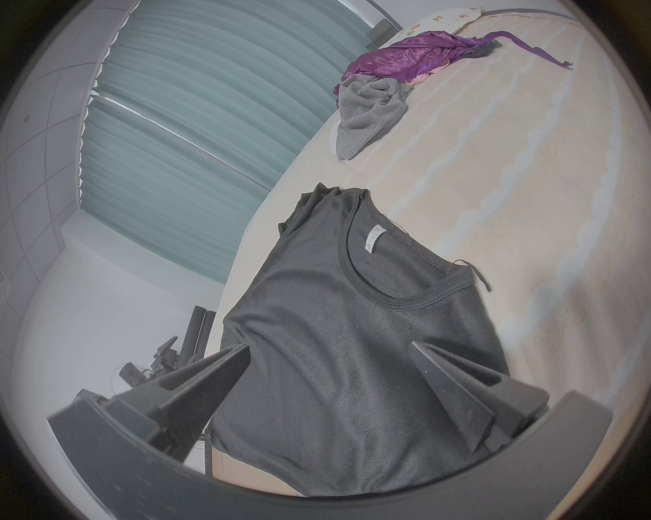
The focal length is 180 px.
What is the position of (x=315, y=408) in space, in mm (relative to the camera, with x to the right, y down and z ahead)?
(-10, 148, 143)

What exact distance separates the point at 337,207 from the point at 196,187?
6.118ft

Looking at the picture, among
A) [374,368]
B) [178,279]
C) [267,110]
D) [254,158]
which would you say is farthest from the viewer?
[178,279]

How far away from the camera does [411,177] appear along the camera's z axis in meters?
0.184

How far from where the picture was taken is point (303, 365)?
185mm

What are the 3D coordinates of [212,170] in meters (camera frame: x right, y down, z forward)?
(-1.070, -0.843, 1.369)

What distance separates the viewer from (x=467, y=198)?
0.121 m

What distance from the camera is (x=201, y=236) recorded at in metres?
1.845

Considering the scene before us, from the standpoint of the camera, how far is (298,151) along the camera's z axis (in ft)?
4.606

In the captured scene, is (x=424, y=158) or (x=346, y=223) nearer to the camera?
(x=424, y=158)

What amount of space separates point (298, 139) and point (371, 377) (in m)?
1.690

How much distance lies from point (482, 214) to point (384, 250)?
94mm

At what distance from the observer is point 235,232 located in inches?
74.41

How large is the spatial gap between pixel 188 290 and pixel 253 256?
6.757ft

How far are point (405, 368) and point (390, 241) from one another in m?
0.114

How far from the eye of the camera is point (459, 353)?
0.082 meters

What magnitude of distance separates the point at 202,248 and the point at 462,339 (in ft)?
8.202

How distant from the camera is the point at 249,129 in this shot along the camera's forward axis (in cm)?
119.5

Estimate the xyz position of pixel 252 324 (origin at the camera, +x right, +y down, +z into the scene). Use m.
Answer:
(-0.154, 0.136, 0.342)

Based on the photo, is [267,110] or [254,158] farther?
[254,158]

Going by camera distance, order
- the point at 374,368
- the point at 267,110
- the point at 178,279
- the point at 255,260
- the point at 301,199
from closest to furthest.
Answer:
the point at 374,368
the point at 301,199
the point at 255,260
the point at 267,110
the point at 178,279

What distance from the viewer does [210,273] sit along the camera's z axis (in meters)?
2.246

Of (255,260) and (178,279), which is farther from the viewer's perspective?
(178,279)
